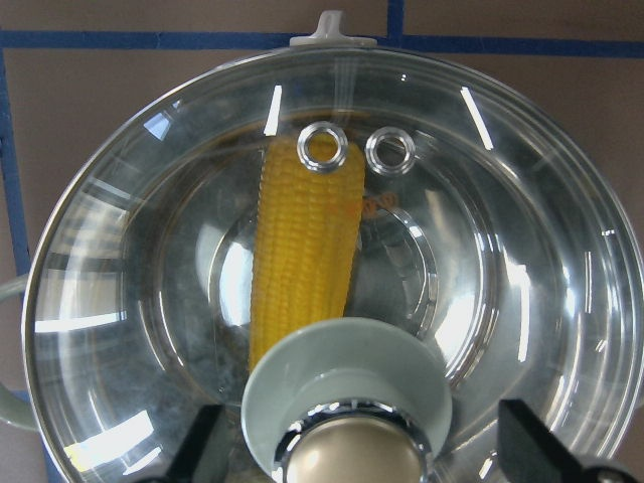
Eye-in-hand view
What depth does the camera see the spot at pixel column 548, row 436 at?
Measured from the camera, the spot at pixel column 548, row 436 is 12.0 cm away.
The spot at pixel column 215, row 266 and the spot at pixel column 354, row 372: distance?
The real-world distance between the spot at pixel column 215, row 266 and the spot at pixel column 354, row 372 is approximately 14.6 cm.
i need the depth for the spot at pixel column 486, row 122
Looking through the camera, the spot at pixel column 486, row 122 is about 17.2 cm away.
